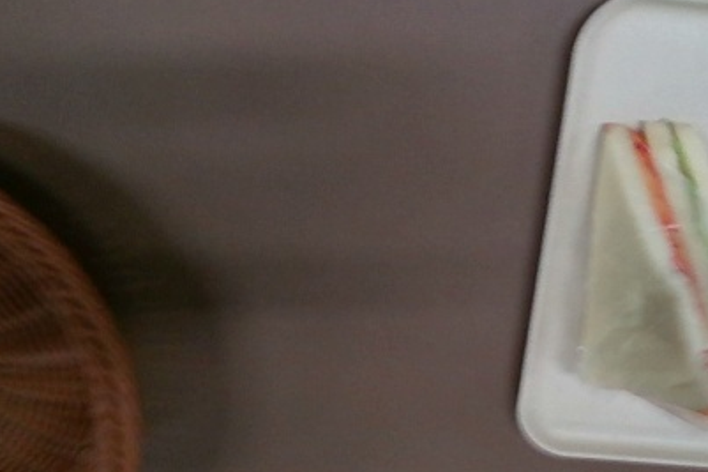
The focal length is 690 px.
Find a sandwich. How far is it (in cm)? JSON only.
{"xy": [668, 273], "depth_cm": 36.0}
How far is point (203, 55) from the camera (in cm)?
34.3
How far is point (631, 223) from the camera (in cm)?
37.0
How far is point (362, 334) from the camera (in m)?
0.396
